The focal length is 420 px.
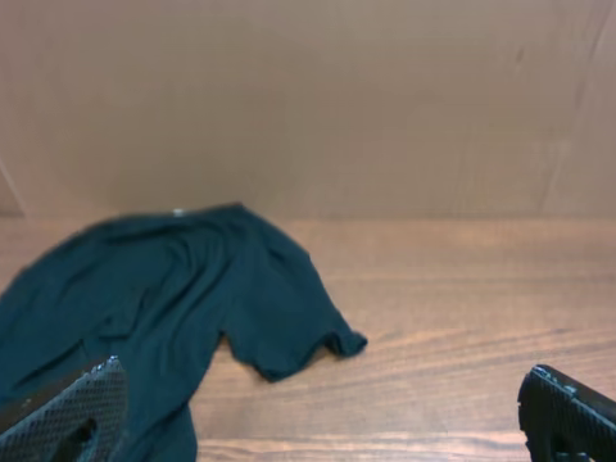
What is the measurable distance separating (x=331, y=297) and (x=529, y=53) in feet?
1.318

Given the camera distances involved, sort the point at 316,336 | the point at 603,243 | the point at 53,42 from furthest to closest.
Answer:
the point at 603,243 > the point at 53,42 > the point at 316,336

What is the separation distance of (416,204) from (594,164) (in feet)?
0.907

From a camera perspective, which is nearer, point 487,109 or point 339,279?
point 339,279

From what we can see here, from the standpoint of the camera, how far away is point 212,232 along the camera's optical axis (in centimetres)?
58.2

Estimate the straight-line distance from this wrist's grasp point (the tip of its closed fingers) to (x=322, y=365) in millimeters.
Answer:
323

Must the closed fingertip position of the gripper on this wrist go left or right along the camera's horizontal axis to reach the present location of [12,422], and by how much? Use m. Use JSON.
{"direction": "left", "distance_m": 0.048}

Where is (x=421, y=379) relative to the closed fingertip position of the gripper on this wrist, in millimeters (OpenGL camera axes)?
(104, -106, -293)

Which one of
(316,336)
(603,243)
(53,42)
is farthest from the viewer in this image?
(603,243)

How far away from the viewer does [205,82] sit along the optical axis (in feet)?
1.776

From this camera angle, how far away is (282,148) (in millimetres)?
595

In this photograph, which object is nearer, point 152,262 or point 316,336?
point 316,336

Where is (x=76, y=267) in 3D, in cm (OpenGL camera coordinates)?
(-27.5, -4.4, -50.5)

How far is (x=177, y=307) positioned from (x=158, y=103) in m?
0.278

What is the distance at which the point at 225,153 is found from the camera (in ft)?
1.965

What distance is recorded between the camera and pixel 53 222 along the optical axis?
2.129 ft

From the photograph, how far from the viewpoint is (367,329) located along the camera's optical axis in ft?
1.464

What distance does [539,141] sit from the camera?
0.591m

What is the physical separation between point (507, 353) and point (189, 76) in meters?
0.494

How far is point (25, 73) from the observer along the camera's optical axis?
0.536m

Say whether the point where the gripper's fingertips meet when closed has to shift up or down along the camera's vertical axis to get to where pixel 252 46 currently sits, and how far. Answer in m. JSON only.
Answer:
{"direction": "up", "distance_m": 0.261}

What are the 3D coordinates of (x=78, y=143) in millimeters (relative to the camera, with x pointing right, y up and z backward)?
(-318, 122, -591)

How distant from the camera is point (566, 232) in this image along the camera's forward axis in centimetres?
61.7

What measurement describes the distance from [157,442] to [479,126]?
0.537 meters

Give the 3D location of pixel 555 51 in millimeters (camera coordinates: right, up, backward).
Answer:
(319, 232, -521)

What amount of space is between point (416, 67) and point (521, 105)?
16.3 centimetres

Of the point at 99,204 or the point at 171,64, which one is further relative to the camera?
the point at 99,204
